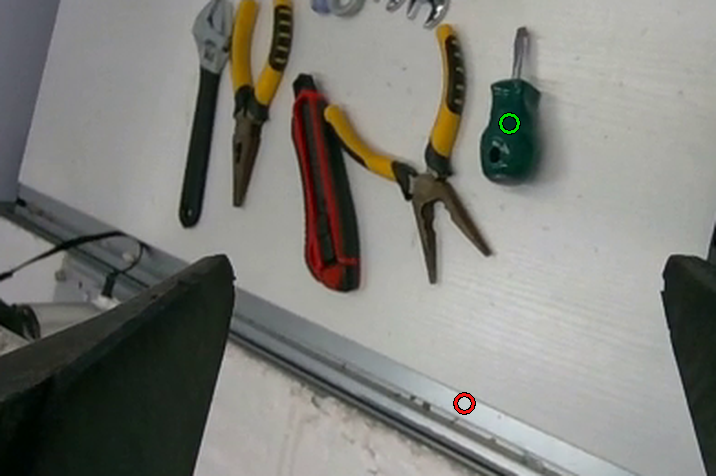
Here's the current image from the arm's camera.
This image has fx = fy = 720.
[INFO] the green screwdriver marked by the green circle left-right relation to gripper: Right
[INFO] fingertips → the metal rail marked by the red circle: 12 inches
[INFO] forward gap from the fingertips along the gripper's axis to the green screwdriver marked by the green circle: 8 inches
